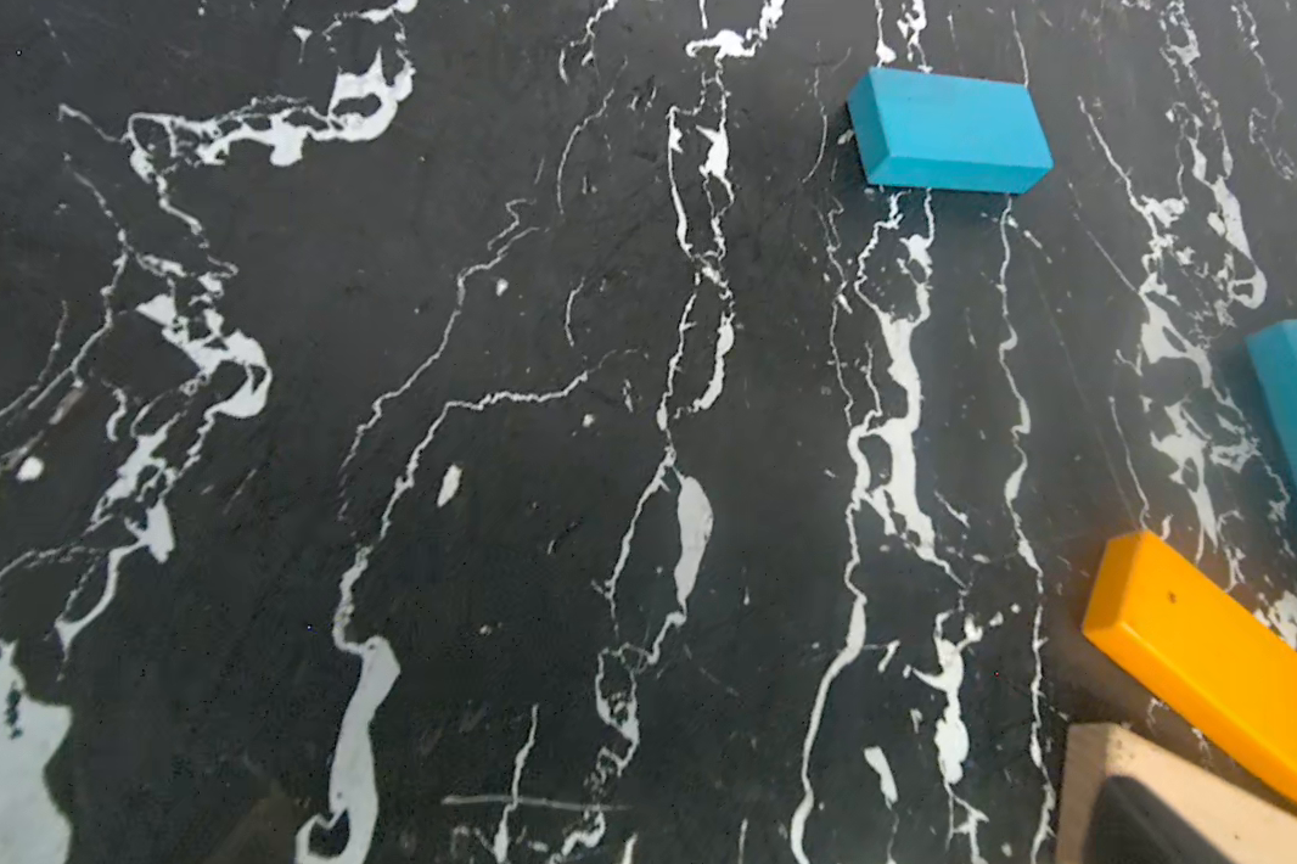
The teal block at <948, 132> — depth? Approximately 0.238 metres.
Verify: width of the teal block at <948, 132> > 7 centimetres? nope
